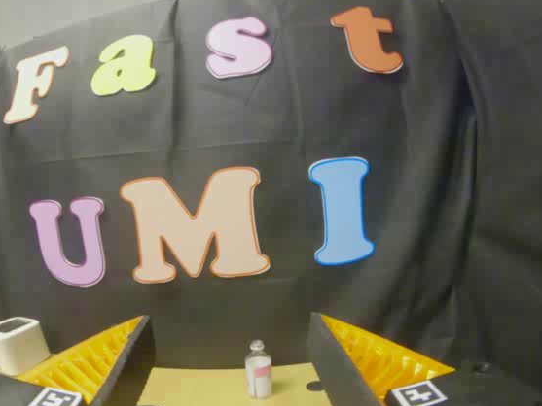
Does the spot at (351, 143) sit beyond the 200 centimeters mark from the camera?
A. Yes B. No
B.
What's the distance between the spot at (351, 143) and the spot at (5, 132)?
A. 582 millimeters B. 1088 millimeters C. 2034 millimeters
B.
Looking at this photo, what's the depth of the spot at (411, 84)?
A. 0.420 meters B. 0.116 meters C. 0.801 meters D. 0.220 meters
C.
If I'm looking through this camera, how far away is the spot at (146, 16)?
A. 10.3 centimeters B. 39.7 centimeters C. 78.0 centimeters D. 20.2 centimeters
C.
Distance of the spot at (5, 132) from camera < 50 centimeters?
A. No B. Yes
A.
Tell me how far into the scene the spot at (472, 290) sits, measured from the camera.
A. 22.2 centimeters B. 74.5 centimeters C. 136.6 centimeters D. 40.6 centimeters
B.
